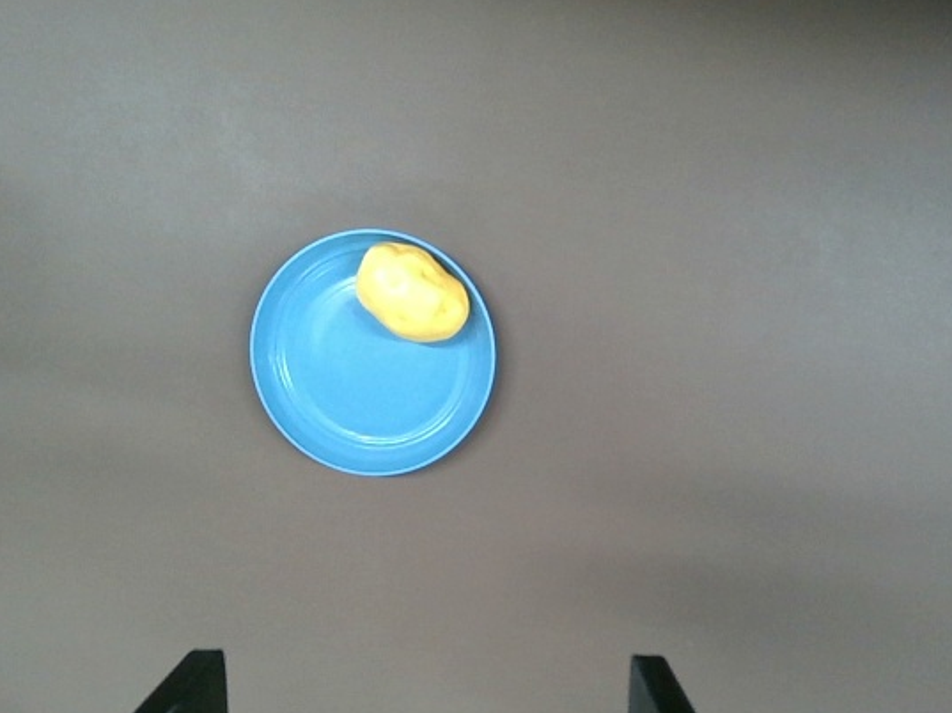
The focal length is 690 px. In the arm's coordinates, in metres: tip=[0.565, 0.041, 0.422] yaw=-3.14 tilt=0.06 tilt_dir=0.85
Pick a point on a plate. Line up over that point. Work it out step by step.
Plate: at (374, 403)
Going straight down, the gripper lands at: (480, 413)
Error right in the picture ≈ -0.089 m
Error up in the picture ≈ 0.008 m
Picture right, in the arm's axes = (cos(yaw), sin(yaw)) = (cos(-3.14), sin(-3.14)) = (-1.000, -0.002)
Picture up, in the arm's axes = (-sin(yaw), cos(yaw)) = (0.002, -1.000)
Move = error right × picture right + error up × picture up = -0.089 × (-1.000, -0.002) + 0.008 × (0.002, -1.000) = (0.089, -0.008) m
Target = tip + move = (0.565, 0.041) + (0.089, -0.008) = (0.654, 0.033) m
Distance to move = √(0.089² + (-0.008)²) = 0.089 m
Already lined up (within 0.02 m)? 0.089 ≥ 0.02, so no
